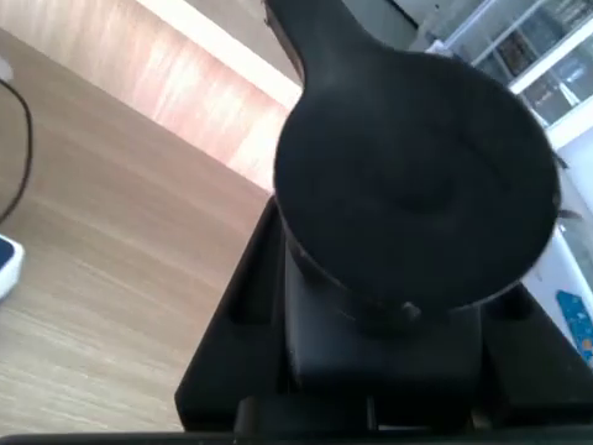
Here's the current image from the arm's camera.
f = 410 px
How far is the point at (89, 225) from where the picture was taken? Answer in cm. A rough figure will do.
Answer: about 48 cm
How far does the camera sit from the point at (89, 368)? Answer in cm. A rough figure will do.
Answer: about 40 cm
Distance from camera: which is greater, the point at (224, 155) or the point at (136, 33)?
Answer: the point at (224, 155)
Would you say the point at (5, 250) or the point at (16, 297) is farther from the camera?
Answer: the point at (16, 297)
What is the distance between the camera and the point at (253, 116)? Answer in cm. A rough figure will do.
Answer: about 62 cm
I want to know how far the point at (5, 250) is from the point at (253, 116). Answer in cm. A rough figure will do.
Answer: about 38 cm
